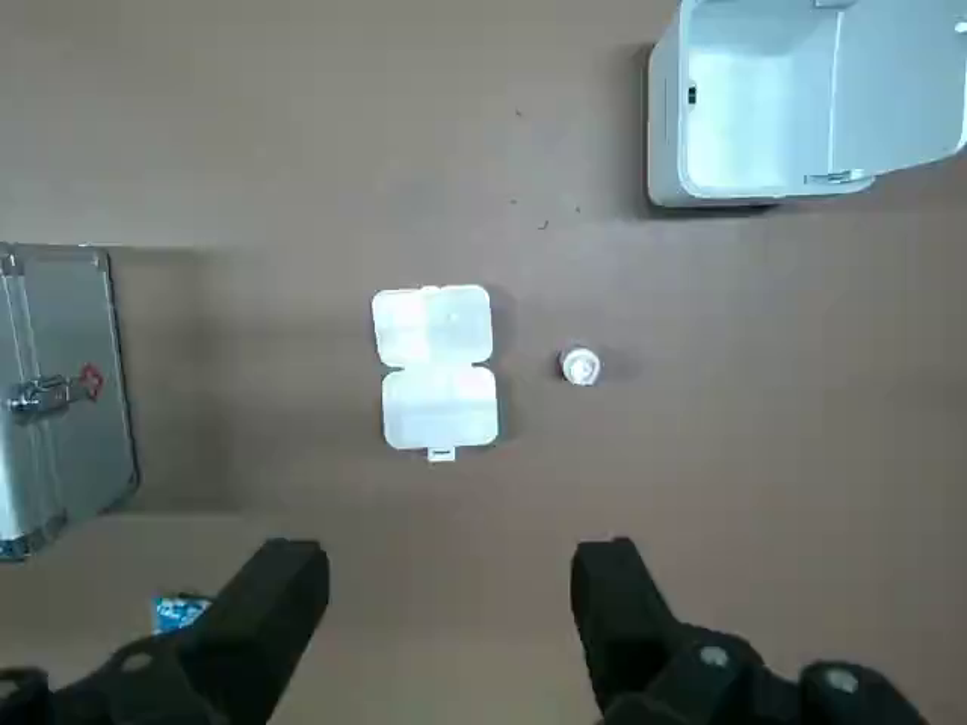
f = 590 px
Let me know the depth of the white medicine box located at x=434, y=331.
Answer: Roughly 55 cm
For my lab report, what is the width of the white medicine box located at x=434, y=331?
Answer: Roughly 10 cm
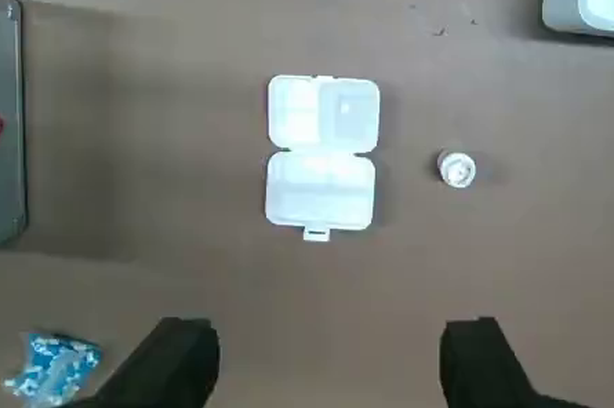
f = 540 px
Let me know the depth of the white medicine box located at x=322, y=116.
Answer: Roughly 53 cm
